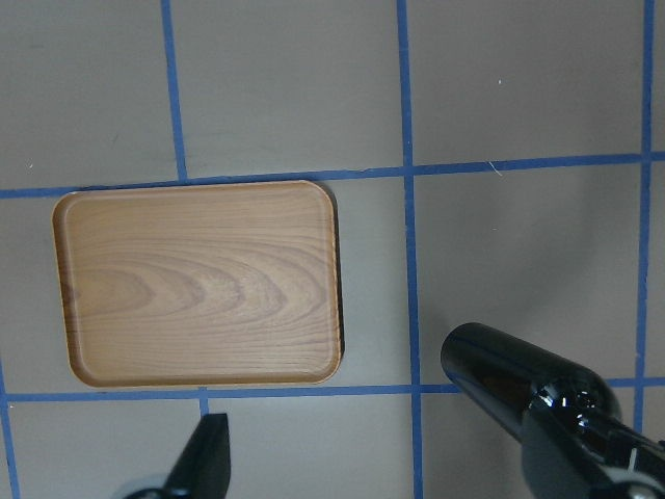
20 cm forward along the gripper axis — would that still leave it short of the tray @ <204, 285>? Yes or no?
Yes.

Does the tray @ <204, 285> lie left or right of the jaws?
Left.

